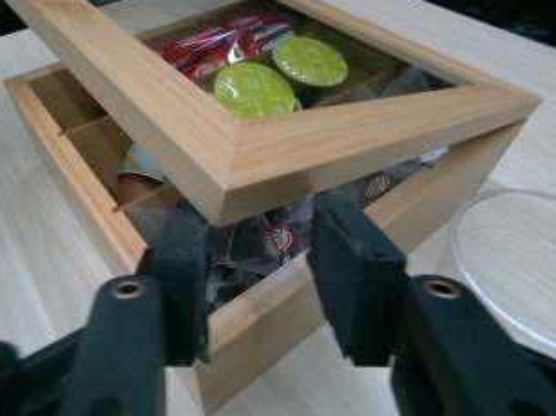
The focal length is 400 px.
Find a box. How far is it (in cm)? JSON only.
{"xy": [468, 116], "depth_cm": 17.1}
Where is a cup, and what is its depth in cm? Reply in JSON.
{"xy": [526, 255], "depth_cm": 17.9}
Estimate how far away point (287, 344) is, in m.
0.196
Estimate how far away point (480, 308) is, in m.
0.063
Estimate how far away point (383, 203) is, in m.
0.180
